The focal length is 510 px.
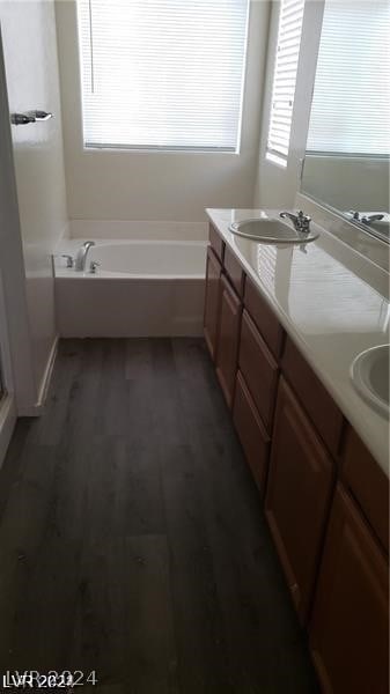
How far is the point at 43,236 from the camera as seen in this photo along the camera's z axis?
268cm

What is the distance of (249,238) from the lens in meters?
2.24

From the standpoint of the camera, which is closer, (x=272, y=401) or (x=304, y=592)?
(x=304, y=592)

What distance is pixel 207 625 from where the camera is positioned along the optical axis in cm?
147

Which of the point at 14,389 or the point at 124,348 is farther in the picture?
the point at 124,348

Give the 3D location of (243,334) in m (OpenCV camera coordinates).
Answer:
(0.19, -0.05, 2.03)

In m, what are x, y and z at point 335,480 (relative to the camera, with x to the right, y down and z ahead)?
(0.32, 0.30, 1.14)

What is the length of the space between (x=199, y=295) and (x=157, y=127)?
137 centimetres

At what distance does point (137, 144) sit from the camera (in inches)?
144

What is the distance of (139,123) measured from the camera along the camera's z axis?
3604 mm

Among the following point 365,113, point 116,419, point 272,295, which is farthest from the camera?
point 116,419

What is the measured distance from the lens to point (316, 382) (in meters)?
1.25

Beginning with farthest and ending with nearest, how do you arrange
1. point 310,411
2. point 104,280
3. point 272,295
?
point 104,280, point 272,295, point 310,411

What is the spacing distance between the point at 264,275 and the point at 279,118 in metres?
1.88

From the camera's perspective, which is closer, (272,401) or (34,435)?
(272,401)

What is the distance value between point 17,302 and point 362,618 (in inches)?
68.4

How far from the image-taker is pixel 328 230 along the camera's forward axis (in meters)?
2.30

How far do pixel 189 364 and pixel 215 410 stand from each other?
49 centimetres

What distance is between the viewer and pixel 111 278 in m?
3.04

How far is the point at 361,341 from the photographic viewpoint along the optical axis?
134 centimetres

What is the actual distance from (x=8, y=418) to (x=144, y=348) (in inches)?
42.0

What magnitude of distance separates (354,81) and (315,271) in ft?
2.78

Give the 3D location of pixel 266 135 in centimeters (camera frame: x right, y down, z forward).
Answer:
(49, -145, 349)
